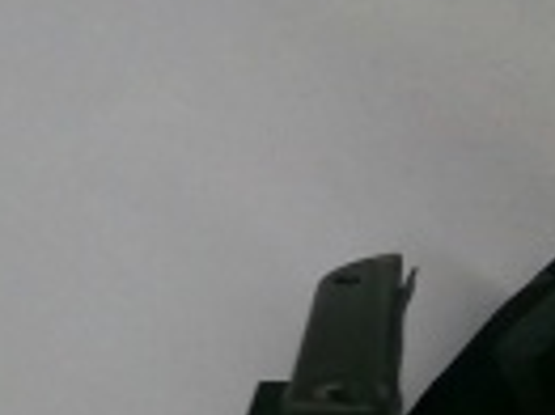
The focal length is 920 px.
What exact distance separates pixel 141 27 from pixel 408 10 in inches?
1.75

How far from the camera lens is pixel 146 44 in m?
0.16

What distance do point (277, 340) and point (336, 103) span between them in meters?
0.04

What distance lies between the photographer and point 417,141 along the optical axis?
0.14 meters

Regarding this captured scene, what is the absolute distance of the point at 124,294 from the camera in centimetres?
13.5

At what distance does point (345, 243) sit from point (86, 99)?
0.169ft

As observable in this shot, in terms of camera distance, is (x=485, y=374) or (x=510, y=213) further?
(x=510, y=213)

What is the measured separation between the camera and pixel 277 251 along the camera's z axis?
13.2cm

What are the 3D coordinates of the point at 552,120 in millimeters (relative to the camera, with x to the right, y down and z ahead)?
(40, -13, 131)

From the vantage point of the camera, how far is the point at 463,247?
12.5cm

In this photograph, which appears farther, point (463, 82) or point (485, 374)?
point (463, 82)

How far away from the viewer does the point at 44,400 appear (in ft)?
0.42

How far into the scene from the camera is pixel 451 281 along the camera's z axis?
12.3 cm

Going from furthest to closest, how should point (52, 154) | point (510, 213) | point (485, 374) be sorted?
point (52, 154)
point (510, 213)
point (485, 374)

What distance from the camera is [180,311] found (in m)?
0.13

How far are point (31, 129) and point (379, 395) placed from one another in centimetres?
9.9

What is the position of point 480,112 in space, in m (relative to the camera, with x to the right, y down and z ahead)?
(0.030, -0.014, 0.135)

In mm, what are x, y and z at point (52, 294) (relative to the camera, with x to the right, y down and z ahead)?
(-32, 13, 138)

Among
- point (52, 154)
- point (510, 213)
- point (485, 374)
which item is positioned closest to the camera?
point (485, 374)

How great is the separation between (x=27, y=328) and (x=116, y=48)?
0.162 feet

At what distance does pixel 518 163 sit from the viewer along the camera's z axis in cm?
12.9

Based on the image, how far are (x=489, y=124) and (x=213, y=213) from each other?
4.2 centimetres

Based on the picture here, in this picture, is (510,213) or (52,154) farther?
(52,154)
